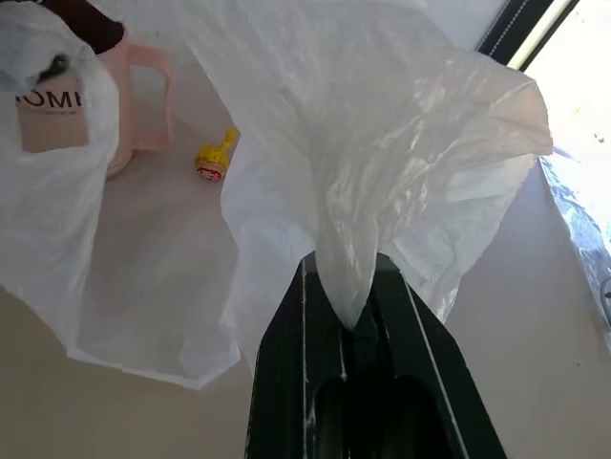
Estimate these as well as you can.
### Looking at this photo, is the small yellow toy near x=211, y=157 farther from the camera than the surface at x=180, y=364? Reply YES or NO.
YES

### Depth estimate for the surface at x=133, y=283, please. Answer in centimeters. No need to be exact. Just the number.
23

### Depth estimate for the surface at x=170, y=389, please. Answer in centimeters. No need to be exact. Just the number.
20

